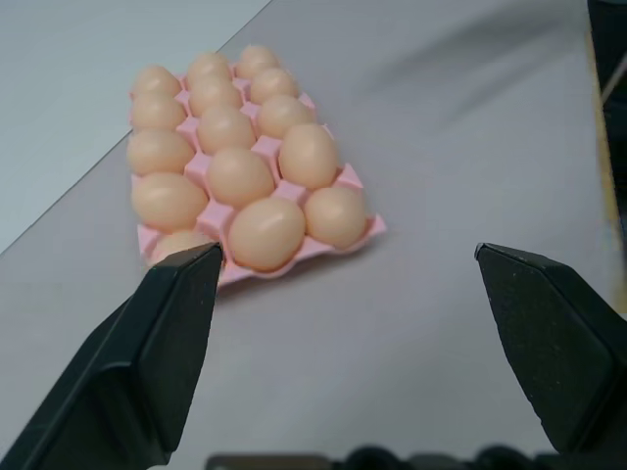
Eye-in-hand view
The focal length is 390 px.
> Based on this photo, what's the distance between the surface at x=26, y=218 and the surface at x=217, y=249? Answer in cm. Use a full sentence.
A straight line from the surface at x=26, y=218 to the surface at x=217, y=249 would be 25.8 cm long.
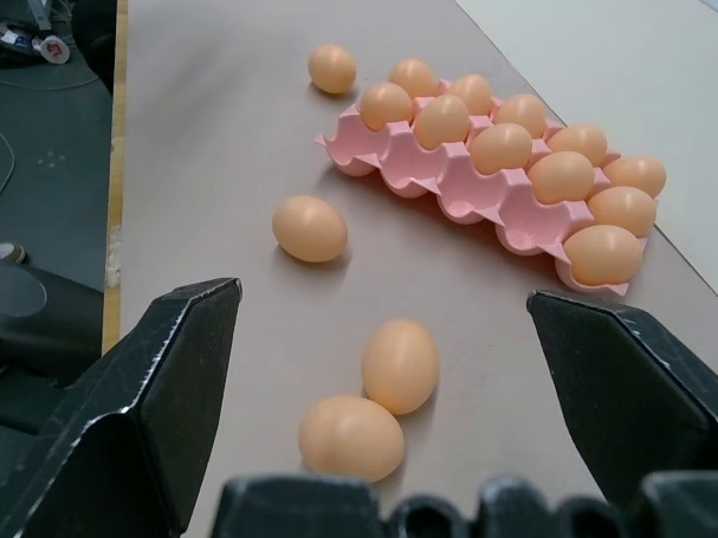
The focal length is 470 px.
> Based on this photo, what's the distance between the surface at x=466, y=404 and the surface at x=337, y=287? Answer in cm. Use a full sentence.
A straight line from the surface at x=466, y=404 to the surface at x=337, y=287 would be 10.1 cm long.
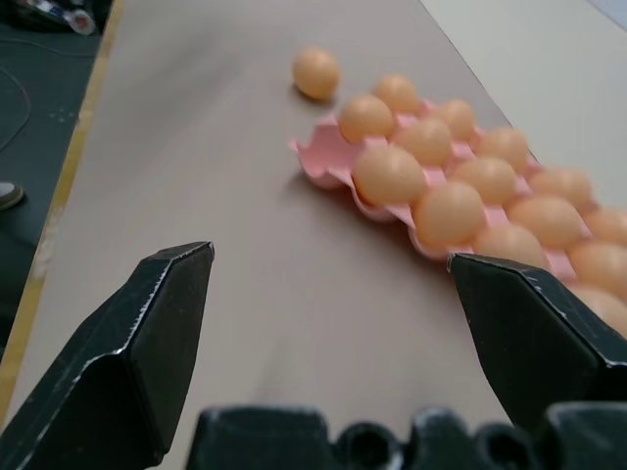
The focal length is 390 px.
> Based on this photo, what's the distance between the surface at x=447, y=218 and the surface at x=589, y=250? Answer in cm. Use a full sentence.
A straight line from the surface at x=447, y=218 to the surface at x=589, y=250 would be 9.4 cm long.
